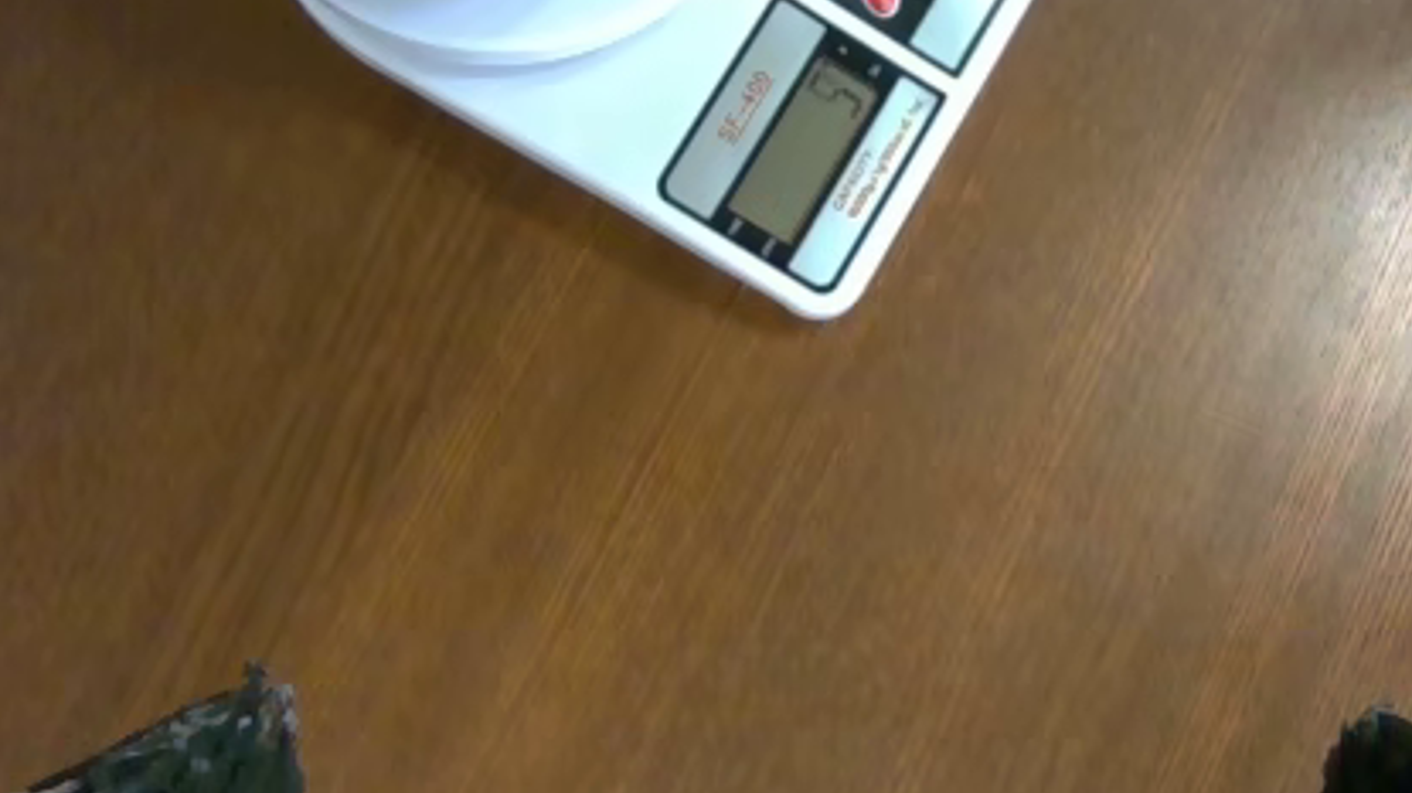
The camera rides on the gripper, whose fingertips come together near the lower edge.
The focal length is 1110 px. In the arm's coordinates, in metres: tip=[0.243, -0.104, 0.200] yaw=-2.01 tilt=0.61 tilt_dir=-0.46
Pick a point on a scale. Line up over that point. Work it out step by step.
Scale: at (726, 49)
Where the gripper would land: (812, 617)
Gap right in the picture ≈ -0.026 m
Gap up in the picture ≈ 0.154 m
Picture right, in the arm's axes = (cos(yaw), sin(yaw)) = (cos(-2.01), sin(-2.01)) = (-0.425, -0.905)
Picture up, in the arm's axes = (-sin(yaw), cos(yaw)) = (0.905, -0.425)
Move = gap right × picture right + gap up × picture up = -0.026 × (-0.425, -0.905) + 0.154 × (0.905, -0.425) = (0.150, -0.042) m
Goal = tip + move = (0.243, -0.104) + (0.150, -0.042) = (0.393, -0.146) m
Length of the move = √(0.150² + (-0.042)²) = 0.156 m
Lined up already (within 0.02 m)? 0.156 ≥ 0.02, so no
